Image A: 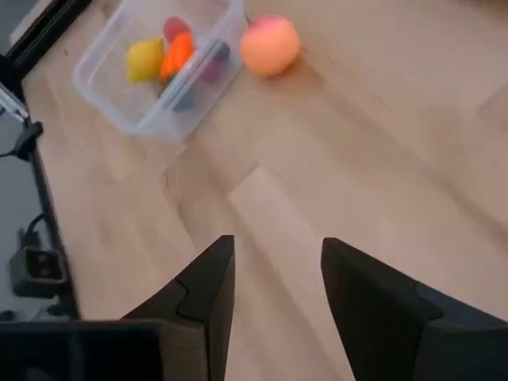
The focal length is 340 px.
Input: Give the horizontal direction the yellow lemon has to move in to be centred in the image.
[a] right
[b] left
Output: [a] right
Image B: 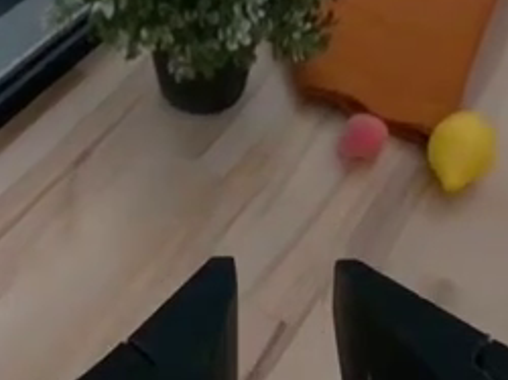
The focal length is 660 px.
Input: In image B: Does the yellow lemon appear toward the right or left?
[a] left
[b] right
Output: [b] right
